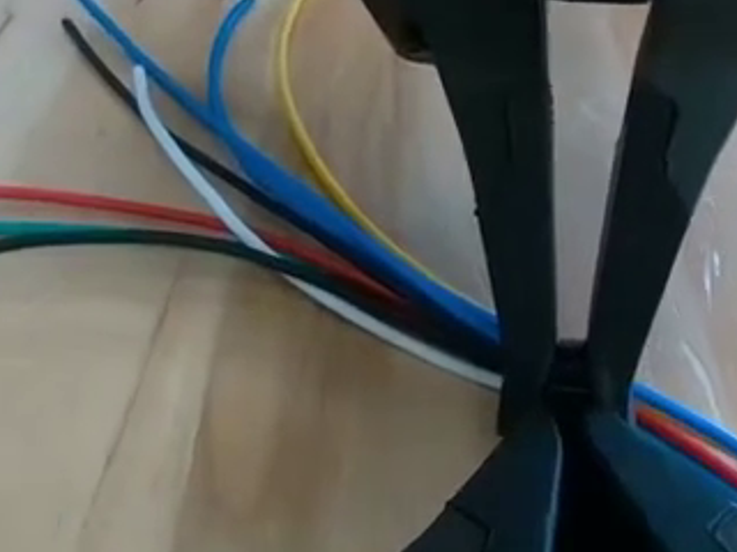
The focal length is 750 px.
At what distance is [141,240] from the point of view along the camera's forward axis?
0.473ft

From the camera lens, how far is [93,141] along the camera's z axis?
6.47 inches

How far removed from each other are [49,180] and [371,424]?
8.1cm

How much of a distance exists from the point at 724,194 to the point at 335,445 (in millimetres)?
111

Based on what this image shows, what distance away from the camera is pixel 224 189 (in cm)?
15.6

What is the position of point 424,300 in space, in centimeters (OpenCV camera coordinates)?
(1.0, 0.4, 13.4)

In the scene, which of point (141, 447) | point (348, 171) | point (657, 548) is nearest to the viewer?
point (657, 548)

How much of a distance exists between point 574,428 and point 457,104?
4.7cm

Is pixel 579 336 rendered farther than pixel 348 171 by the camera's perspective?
No

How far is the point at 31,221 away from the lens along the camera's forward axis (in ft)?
0.482

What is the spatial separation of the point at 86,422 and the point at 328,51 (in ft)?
0.372

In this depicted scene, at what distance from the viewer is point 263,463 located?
11.4 cm

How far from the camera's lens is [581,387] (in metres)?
0.110

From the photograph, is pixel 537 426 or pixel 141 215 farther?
pixel 141 215

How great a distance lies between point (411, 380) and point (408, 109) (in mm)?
79

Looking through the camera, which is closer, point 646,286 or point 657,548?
point 657,548

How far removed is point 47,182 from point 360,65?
0.253 ft

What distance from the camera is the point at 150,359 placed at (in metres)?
0.127

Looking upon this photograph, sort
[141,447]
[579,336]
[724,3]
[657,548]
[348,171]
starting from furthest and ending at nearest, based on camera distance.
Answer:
[348,171] → [579,336] → [141,447] → [724,3] → [657,548]

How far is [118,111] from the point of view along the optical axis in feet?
0.563

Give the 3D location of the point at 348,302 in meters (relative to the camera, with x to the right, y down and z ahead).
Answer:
(-0.003, 0.005, 0.135)

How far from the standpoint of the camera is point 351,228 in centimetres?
14.5

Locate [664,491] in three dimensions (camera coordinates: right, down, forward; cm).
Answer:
(3.0, 2.2, 7.2)
